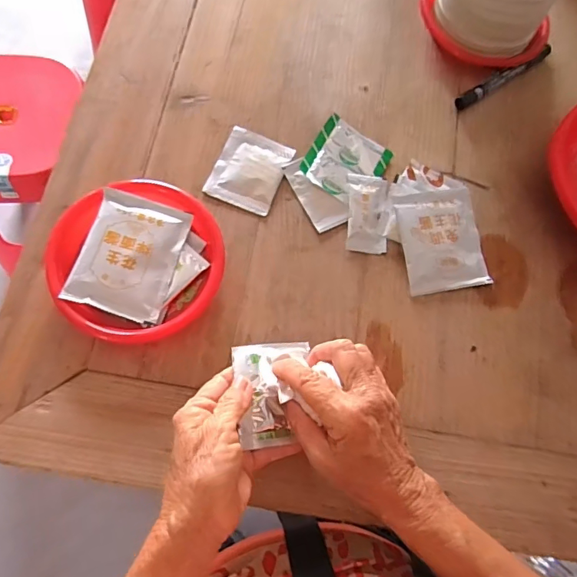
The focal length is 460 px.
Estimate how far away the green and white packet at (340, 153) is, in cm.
45.3
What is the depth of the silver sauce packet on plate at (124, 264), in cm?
39.4
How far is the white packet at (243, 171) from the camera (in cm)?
44.6
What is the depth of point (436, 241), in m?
0.426
